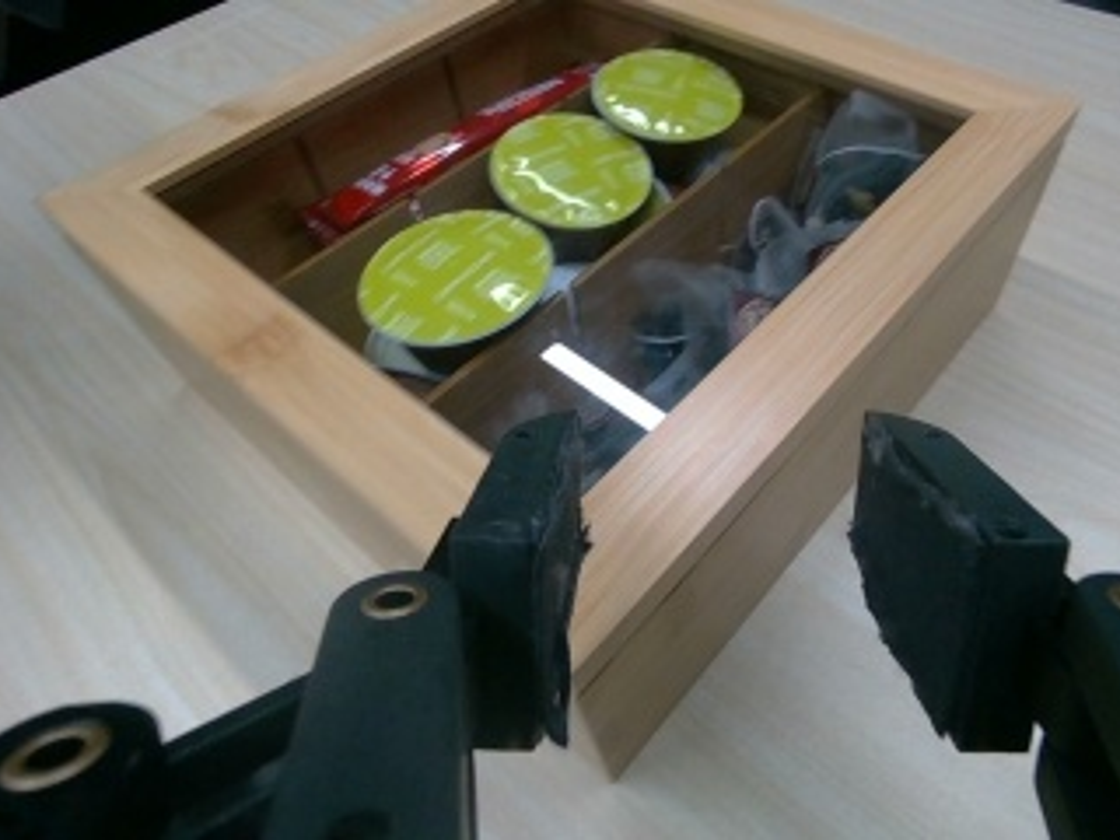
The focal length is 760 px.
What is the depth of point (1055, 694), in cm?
7.1
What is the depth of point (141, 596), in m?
0.24
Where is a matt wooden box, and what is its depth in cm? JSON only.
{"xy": [712, 498], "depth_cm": 15.5}
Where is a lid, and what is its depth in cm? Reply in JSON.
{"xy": [456, 271], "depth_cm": 20.6}
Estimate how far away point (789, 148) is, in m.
0.27
